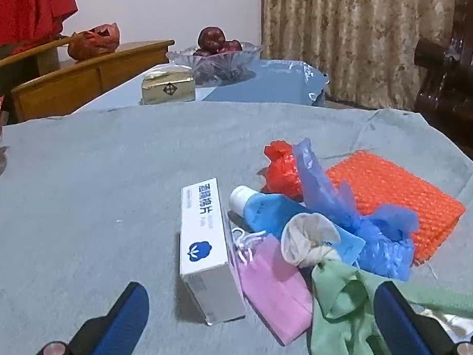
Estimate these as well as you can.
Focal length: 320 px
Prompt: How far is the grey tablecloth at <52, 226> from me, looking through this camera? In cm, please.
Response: About 31 cm.

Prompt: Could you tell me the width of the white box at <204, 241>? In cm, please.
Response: It's about 3 cm across.

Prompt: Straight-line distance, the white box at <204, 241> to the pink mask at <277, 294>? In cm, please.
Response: Roughly 6 cm in a straight line.

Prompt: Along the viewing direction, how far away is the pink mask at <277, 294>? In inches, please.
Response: The camera is 9 in from the pink mask at <277, 294>.

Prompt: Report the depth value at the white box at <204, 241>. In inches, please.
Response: Around 8 in.

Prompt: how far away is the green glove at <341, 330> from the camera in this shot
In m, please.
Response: 0.19 m.

